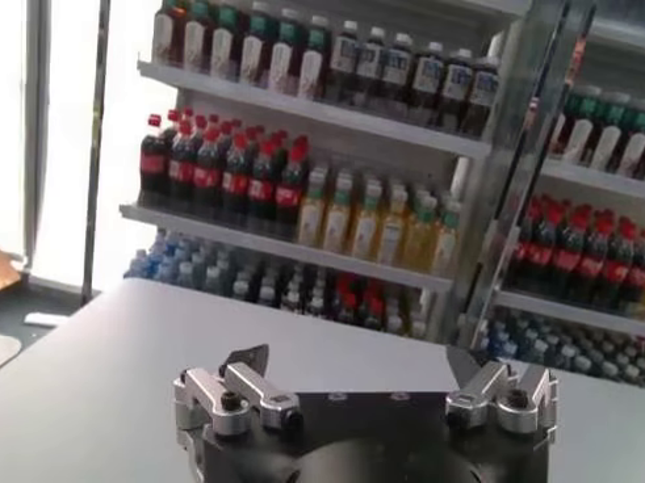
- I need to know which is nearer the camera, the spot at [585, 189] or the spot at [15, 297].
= spot at [585, 189]
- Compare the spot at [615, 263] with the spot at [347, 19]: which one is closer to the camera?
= spot at [615, 263]
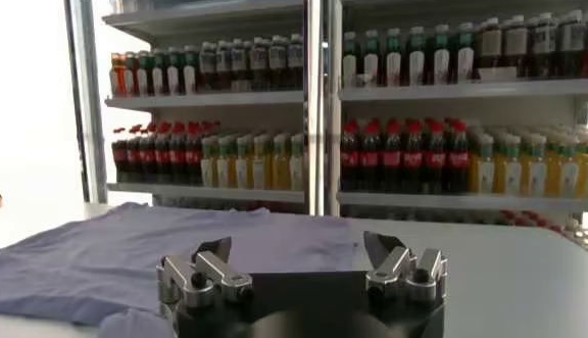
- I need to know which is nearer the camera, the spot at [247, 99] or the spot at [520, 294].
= spot at [520, 294]
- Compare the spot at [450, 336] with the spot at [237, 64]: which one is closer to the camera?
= spot at [450, 336]
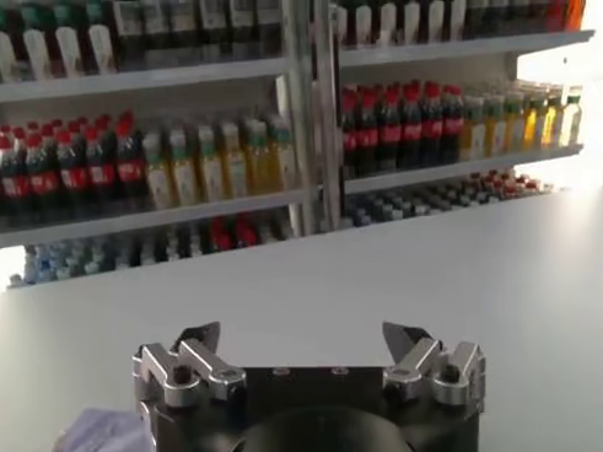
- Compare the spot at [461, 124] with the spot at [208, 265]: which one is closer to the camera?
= spot at [208, 265]
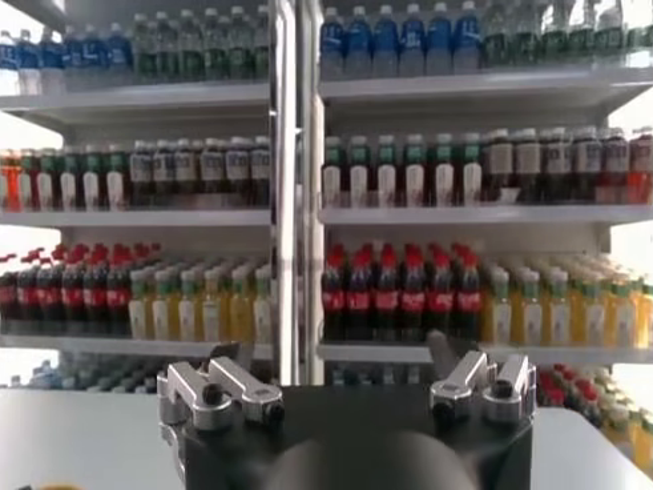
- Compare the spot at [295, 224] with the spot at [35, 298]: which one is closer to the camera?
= spot at [295, 224]
